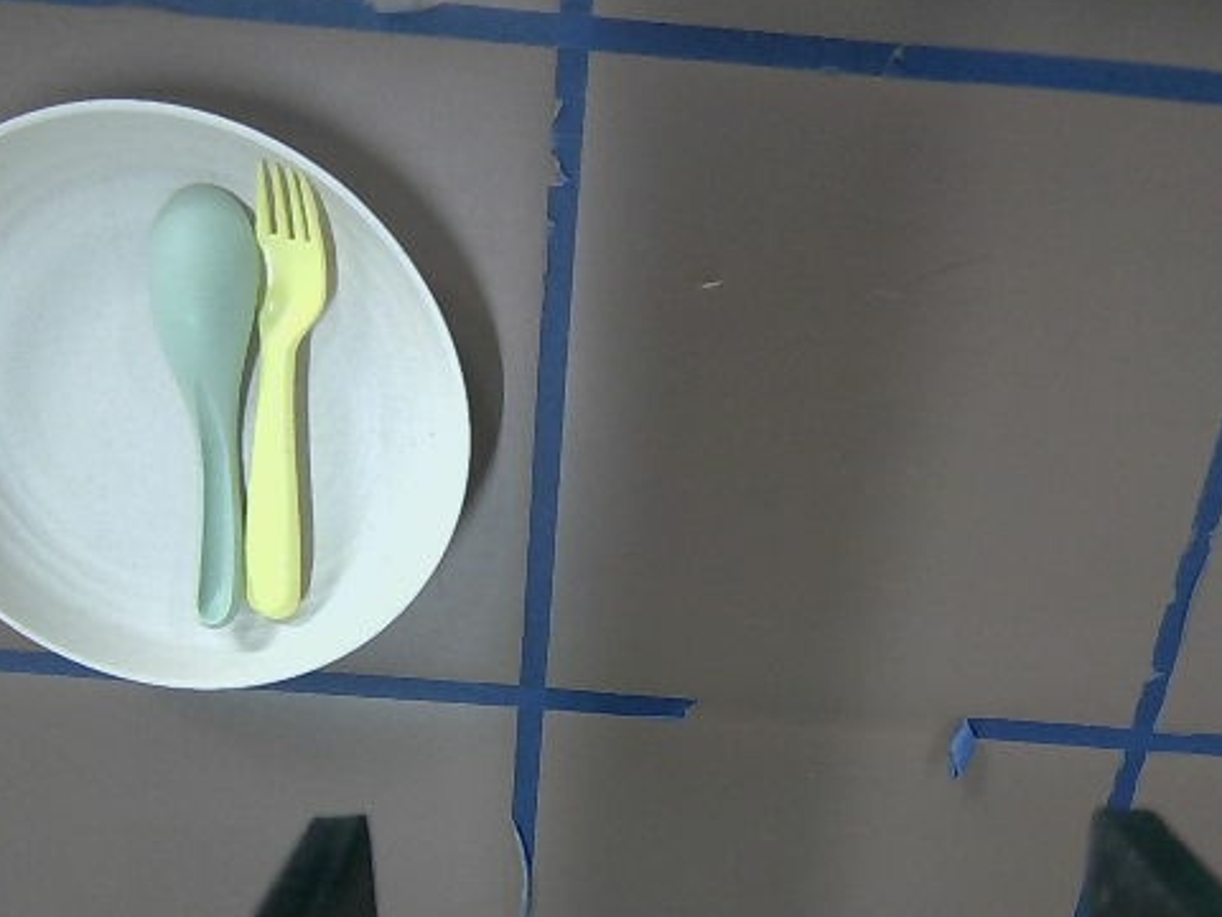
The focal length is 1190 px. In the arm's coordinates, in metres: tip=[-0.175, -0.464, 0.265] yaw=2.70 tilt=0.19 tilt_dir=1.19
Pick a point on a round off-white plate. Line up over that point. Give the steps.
Round off-white plate: at (24, 413)
Going straight down, the gripper lands at: (680, 363)
Gap right in the image ≈ -0.227 m
Gap up in the image ≈ -0.011 m
Image right, in the arm's axes = (cos(yaw), sin(yaw)) = (cos(2.70), sin(2.70)) = (-0.904, 0.427)
Image up, in the arm's axes = (-sin(yaw), cos(yaw)) = (-0.427, -0.904)
Move = gap right × image right + gap up × image up = -0.227 × (-0.904, 0.427) + (-0.011) × (-0.427, -0.904) = (0.210, -0.087) m
Goal = tip + move = (-0.175, -0.464) + (0.210, -0.087) = (0.035, -0.551) m
Distance to move = √(0.210² + (-0.087)²) = 0.227 m
Lined up already (within 0.02 m)? 0.227 ≥ 0.02, so no
